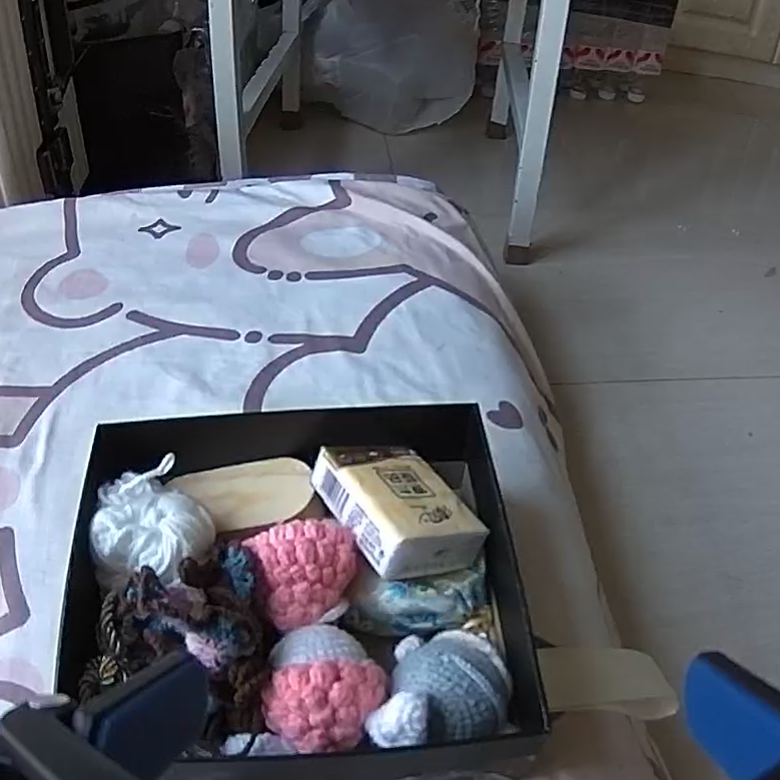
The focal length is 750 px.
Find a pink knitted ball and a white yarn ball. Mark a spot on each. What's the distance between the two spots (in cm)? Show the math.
Pink knitted ball: at (305, 560), depth ≈ 32.3 cm
White yarn ball: at (144, 524), depth ≈ 32.3 cm
Offset in the image plane ≈ 7.8 cm
Depth offset = 32.3 - 32.3 = 0.0 cm
Distance = √(offset in the image plane² + depth offset²) = √(7.8² + 0.0²) = 7.8 cm
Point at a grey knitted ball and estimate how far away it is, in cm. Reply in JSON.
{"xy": [462, 678], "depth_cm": 30.2}
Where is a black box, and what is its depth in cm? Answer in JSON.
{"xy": [445, 434], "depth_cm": 39.6}
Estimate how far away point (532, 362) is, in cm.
58.1
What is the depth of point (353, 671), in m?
0.302
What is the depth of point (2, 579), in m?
0.363
